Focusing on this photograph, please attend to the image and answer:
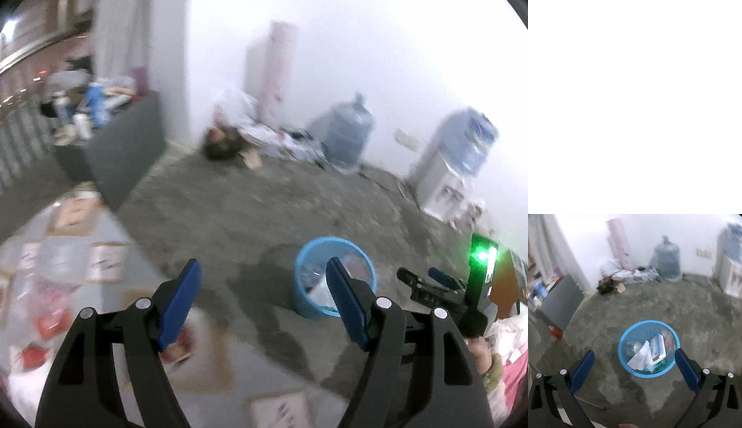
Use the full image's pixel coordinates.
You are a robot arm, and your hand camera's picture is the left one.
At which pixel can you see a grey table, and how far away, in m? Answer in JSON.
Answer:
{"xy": [132, 254], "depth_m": 0.257}

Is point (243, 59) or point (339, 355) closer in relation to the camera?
point (339, 355)

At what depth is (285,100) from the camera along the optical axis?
128.3 centimetres

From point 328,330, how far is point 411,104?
130.3 centimetres

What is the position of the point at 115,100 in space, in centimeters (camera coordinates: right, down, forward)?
(-69.5, -52.4, 70.8)

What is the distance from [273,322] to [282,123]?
1241 millimetres

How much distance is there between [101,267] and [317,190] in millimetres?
1031

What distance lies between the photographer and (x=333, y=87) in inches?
43.43

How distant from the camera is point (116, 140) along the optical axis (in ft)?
2.372

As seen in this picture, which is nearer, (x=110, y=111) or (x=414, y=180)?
(x=110, y=111)

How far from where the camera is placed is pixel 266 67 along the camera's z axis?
1064 mm

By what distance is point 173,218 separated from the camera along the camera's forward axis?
88.3 centimetres

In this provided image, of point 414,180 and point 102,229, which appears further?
point 414,180

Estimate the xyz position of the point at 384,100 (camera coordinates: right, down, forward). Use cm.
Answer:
(73.8, -69.0, 101.6)

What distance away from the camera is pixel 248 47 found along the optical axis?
1149 mm

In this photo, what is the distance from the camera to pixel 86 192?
1.012 feet

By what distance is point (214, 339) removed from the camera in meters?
0.206

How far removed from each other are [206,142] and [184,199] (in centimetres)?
39.9
